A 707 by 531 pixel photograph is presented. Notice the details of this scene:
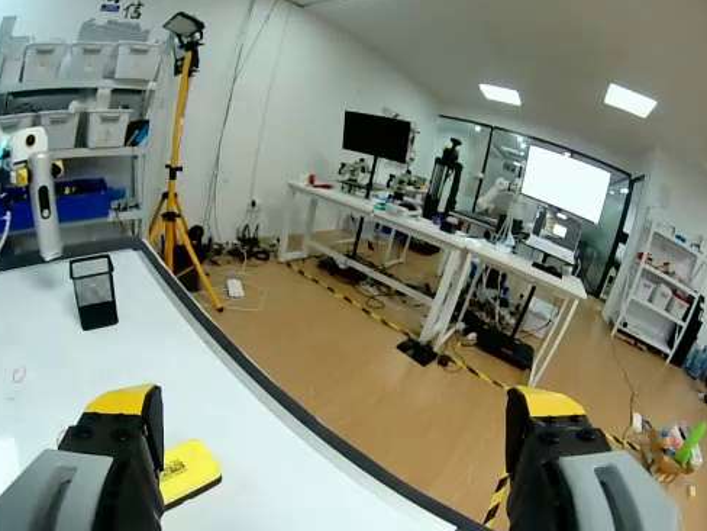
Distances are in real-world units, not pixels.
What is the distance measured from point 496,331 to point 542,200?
43.02 inches

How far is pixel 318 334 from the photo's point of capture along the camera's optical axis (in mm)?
1874

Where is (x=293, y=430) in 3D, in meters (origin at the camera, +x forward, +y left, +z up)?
(0.324, 0.069, -0.198)

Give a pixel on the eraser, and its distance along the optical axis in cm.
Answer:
[191,470], 21.0 cm

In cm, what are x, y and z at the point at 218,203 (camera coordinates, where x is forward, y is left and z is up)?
(264.7, 127.5, 58.1)

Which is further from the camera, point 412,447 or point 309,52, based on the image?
point 309,52

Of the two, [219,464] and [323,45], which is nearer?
[219,464]

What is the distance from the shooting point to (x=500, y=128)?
4.787m

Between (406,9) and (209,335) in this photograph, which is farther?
(406,9)

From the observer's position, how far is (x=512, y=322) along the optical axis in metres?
2.450

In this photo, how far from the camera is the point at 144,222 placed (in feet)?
5.791

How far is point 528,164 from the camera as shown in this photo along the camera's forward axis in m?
1.750

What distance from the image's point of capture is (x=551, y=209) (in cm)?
174.5

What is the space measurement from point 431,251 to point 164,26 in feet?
13.177

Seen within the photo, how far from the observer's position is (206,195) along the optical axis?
252.0 cm

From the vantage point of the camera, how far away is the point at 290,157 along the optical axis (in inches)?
123.10

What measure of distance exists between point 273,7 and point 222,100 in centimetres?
116.9

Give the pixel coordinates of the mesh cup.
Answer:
[93,292]

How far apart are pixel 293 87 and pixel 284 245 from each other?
1686 millimetres
